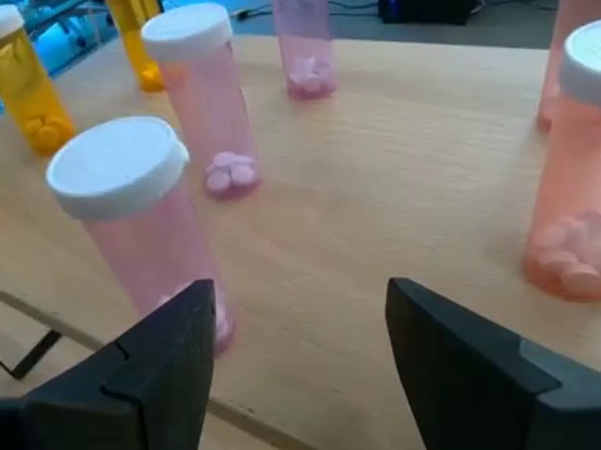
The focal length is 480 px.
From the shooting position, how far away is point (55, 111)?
0.212 meters

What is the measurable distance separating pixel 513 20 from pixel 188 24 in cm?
259.5

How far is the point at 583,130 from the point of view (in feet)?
0.314

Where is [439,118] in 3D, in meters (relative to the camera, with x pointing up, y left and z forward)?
(0.041, -0.053, 0.190)

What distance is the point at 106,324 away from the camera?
13.9 centimetres

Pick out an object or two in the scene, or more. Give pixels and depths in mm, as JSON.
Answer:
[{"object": "pink bottle", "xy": [137, 225], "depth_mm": 93}]

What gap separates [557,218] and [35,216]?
0.177m

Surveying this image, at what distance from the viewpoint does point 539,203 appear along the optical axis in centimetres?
12.2

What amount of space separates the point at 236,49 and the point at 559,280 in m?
0.207

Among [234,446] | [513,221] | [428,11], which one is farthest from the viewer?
[428,11]

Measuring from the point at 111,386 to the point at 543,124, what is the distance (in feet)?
0.556

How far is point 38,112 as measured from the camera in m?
0.206

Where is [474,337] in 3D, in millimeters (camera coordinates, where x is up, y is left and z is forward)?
(-17, -27, 77)

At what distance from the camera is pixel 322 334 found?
0.419ft

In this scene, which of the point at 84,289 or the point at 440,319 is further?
the point at 84,289

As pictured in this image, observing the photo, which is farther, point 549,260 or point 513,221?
point 513,221

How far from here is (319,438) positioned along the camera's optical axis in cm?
10.9

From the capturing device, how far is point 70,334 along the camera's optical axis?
14.5 cm
